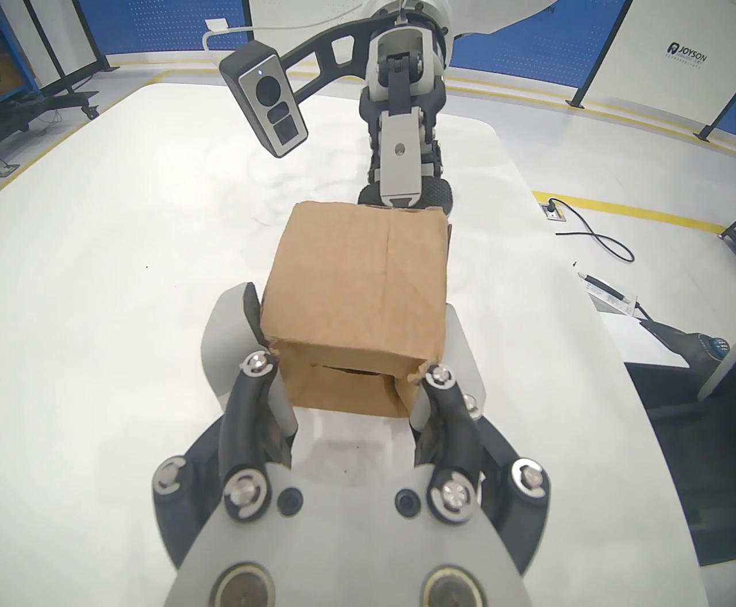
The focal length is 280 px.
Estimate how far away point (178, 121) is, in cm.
36.0
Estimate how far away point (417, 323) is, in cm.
10.1
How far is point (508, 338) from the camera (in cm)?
20.3
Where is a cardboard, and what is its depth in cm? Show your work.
Pixel: (356, 294)
Opposite edges: (263, 303), (444, 314)
Size in pixels = √((444 - 263)² + (314 - 303)²) = 181 px
Real size ≈ 6.8 cm
Distance = focal length × real size / size in pixels = 280 × 6.8 / 181 = 10.5 cm
